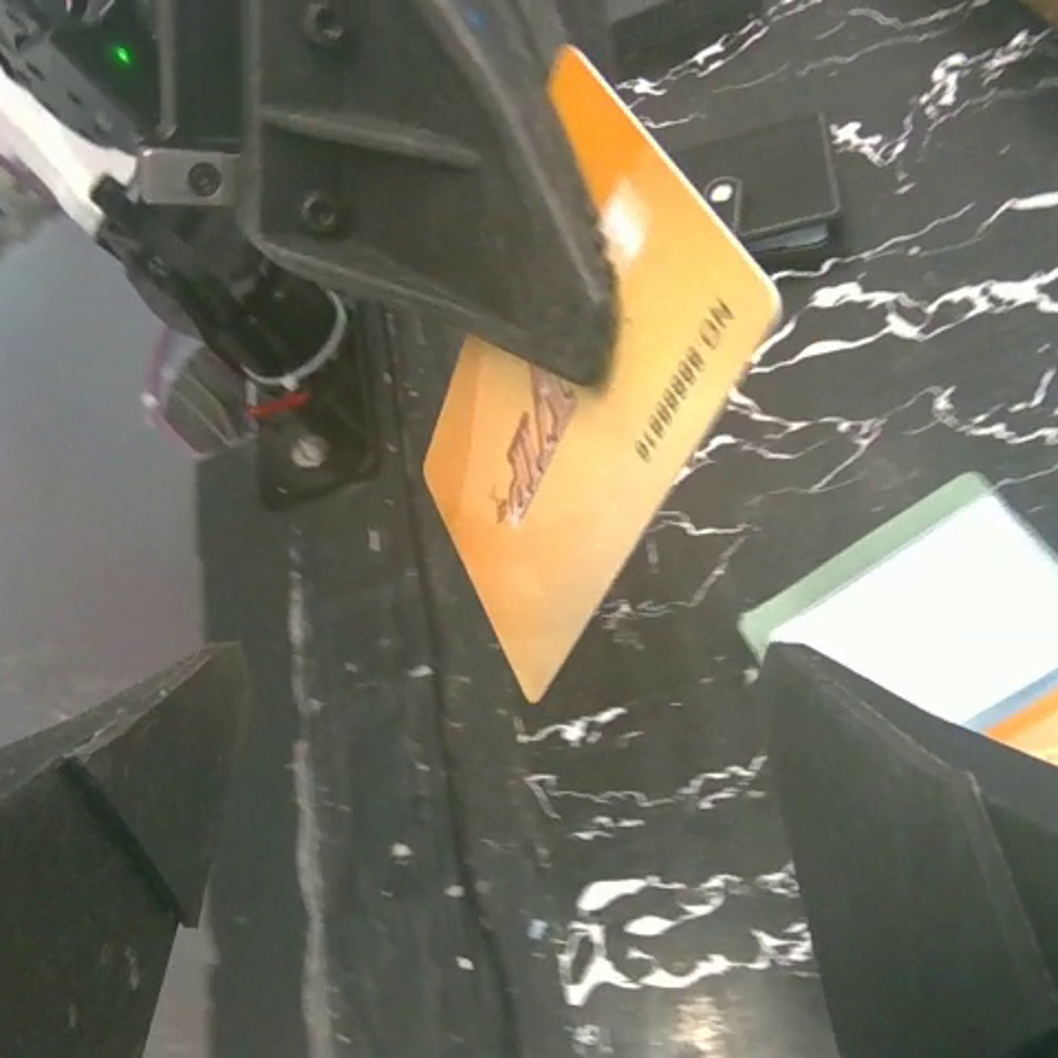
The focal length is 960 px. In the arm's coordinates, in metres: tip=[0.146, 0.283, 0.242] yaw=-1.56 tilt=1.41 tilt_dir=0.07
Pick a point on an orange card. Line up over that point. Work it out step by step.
Orange card: at (600, 479)
Where the gripper would land: (514, 671)
Gap right in the image ≈ 0.023 m
Gap up in the image ≈ 0.014 m
Image right, in the arm's axes = (cos(yaw), sin(yaw)) = (cos(-1.56), sin(-1.56)) = (0.011, -1.000)
Image up, in the arm's axes = (-sin(yaw), cos(yaw)) = (1.000, 0.011)
Move = gap right · image right + gap up · image up = 0.023 · (0.011, -1.000) + 0.014 · (1.000, 0.011) = (0.014, -0.023) m
Target = tip + move = (0.146, 0.283) + (0.014, -0.023) = (0.160, 0.260) m
Length of the move = √(0.014² + (-0.023)²) = 0.027 m
Lined up to begin with (within 0.02 m)? 0.027 ≥ 0.02, so no
